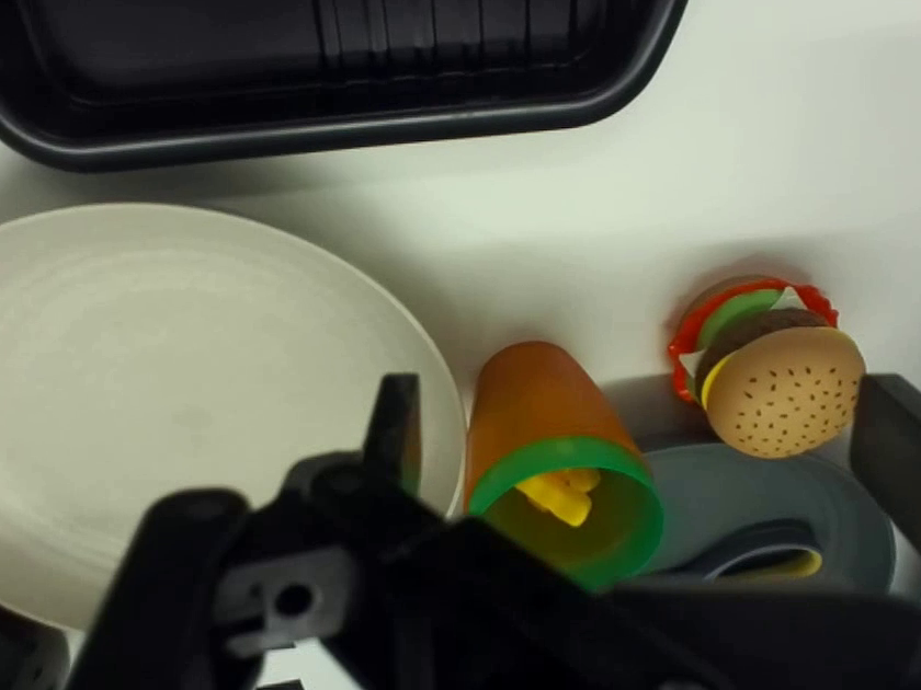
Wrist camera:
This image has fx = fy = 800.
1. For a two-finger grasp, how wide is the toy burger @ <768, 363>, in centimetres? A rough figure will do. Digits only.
8
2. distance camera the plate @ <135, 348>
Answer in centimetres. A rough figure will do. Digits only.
35
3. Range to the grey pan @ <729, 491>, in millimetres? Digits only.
433
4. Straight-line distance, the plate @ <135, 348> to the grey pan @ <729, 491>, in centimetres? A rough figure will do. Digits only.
31
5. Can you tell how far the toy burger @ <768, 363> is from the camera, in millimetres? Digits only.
328
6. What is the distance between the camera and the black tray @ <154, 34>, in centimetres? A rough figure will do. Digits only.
29
